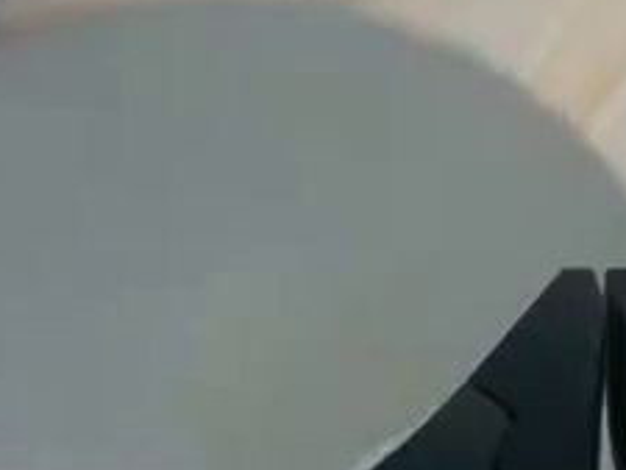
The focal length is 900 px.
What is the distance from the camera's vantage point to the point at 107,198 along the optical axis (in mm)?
354

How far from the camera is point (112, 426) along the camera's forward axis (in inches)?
12.98

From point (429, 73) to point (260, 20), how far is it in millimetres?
72

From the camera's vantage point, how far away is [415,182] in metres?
0.350

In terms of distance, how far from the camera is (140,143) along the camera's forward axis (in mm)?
361

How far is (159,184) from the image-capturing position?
0.355 m

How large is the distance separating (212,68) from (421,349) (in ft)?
0.454

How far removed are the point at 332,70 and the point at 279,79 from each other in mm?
21

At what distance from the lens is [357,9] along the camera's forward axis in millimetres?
378

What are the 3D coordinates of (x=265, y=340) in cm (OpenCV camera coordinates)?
(-1.5, 3.7, 33.5)

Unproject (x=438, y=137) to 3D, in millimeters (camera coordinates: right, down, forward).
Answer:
(49, -38, 355)

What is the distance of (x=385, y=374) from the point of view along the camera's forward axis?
0.328m

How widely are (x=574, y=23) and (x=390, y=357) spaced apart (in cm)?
16.3

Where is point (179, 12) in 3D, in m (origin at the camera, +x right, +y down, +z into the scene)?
(-0.052, -0.090, 0.378)

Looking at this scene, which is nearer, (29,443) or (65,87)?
(29,443)

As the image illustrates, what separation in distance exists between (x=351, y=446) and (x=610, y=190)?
13.8cm

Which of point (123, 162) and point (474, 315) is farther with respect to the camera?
point (123, 162)

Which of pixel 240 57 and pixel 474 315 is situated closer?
pixel 474 315

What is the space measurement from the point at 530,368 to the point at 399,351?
0.256 m

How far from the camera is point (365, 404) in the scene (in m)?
0.325

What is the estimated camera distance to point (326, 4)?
37.7cm
